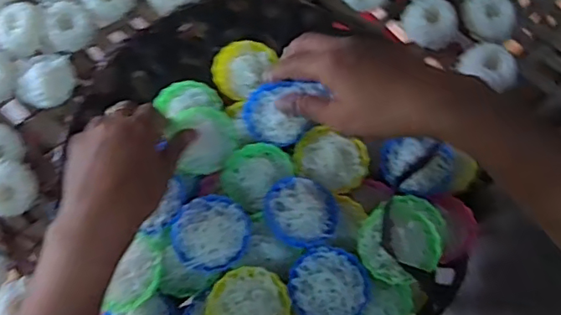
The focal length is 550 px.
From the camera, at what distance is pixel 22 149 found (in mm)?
521

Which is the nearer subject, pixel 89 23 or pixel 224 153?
pixel 224 153

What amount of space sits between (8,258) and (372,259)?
0.318 meters

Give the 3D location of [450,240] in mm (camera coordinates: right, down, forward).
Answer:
(148, 71, 474)

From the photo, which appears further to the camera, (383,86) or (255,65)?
(255,65)

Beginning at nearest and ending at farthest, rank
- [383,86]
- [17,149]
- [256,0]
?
[383,86]
[17,149]
[256,0]

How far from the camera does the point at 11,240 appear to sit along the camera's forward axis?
0.511 metres

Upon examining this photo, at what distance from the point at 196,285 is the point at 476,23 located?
0.385 meters

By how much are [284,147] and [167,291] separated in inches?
6.12

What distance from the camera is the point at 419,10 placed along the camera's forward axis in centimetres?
56.4

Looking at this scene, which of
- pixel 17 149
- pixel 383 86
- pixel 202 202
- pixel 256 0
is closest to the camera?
pixel 383 86

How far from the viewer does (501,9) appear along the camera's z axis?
564mm

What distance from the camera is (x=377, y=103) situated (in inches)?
15.01

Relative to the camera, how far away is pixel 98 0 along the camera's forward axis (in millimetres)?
552

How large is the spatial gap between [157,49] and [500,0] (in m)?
0.357

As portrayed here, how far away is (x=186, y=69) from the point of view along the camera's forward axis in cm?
56.1

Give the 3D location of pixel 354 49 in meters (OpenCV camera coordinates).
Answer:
(0.054, -0.079, 0.399)

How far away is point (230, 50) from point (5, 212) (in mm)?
256

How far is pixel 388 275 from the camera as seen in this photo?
1.363ft

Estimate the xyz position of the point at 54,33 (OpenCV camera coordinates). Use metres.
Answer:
(-0.222, -0.121, 0.535)

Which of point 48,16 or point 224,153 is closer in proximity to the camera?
point 224,153

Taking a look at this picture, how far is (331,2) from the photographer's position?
584 millimetres

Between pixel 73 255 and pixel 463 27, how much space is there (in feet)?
1.453
